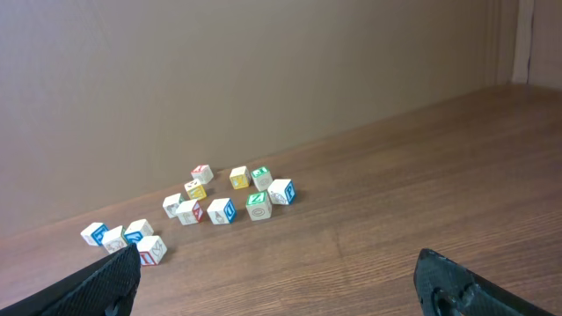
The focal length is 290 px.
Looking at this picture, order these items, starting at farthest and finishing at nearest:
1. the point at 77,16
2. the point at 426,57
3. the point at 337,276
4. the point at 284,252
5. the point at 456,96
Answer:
1. the point at 456,96
2. the point at 426,57
3. the point at 77,16
4. the point at 284,252
5. the point at 337,276

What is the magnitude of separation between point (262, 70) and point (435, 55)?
1.182 ft

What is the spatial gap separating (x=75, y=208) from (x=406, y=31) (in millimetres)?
819

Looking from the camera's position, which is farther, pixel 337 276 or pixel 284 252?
pixel 284 252

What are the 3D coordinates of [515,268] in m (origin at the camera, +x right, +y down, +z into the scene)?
(0.214, 0.101, 0.260)

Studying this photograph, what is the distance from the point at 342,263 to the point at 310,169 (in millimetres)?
231

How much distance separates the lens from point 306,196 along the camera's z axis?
45.5 cm

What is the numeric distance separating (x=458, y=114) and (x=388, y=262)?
0.395 meters

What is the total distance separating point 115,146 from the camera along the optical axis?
60.1 centimetres

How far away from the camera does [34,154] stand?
58.9 cm

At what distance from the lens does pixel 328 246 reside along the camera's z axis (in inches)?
13.63

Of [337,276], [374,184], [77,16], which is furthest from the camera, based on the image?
[77,16]

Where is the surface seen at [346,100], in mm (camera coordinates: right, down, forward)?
(139, -122, 612)

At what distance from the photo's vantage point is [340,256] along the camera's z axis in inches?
12.92

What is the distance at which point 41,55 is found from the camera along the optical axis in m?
0.516

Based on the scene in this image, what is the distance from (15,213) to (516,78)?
1.157 meters

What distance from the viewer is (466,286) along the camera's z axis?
0.230ft

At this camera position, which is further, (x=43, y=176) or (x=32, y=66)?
(x=43, y=176)

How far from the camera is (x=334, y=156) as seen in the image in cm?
54.7

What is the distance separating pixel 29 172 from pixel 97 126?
194 mm

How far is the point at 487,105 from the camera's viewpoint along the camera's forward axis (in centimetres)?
55.9

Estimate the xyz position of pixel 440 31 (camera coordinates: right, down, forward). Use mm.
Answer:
(319, -254, 571)
